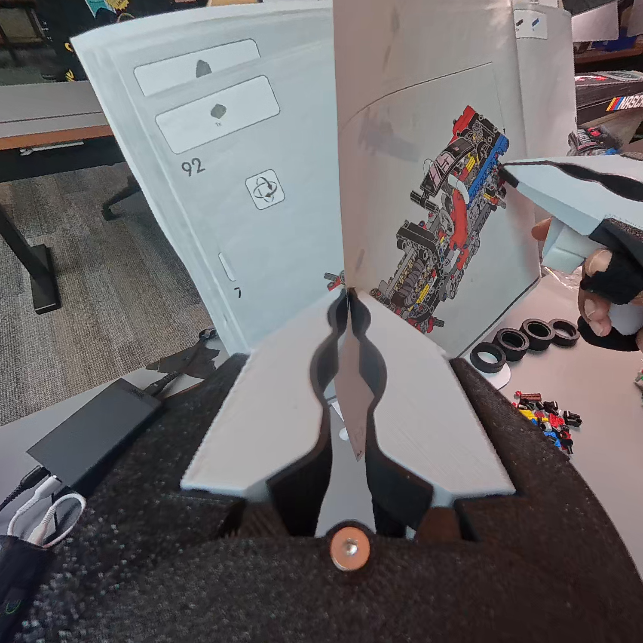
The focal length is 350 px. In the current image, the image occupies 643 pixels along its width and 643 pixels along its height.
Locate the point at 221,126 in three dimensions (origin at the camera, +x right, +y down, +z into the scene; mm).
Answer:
(-46, -93, 174)

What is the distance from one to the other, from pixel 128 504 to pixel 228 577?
0.084ft

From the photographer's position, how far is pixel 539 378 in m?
0.416

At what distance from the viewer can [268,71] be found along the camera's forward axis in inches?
6.79

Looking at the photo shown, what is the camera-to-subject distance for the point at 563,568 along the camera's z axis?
4.9cm

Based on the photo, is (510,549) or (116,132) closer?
(510,549)

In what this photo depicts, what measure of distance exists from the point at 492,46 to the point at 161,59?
0.188 m

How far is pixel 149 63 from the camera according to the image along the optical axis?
161mm

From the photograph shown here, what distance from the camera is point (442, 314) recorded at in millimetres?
208

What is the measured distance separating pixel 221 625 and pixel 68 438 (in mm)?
395

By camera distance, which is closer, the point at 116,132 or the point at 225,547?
the point at 225,547

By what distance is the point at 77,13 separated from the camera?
5.994 feet

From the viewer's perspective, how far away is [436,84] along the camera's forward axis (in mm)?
179

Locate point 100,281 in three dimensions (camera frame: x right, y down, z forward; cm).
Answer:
(-101.5, -18.2, 173.4)

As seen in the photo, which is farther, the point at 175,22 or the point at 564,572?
the point at 175,22

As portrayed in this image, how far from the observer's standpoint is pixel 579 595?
46 millimetres

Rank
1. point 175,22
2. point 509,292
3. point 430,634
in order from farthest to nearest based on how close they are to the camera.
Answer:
point 509,292, point 175,22, point 430,634

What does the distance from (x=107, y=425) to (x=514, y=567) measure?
0.405 meters

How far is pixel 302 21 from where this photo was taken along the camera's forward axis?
0.172 metres

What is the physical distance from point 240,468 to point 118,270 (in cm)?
198.7

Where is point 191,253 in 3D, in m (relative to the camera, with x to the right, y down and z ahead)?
(-0.066, -0.035, 0.191)

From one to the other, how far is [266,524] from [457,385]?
53 mm

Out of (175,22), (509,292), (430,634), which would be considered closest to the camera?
(430,634)
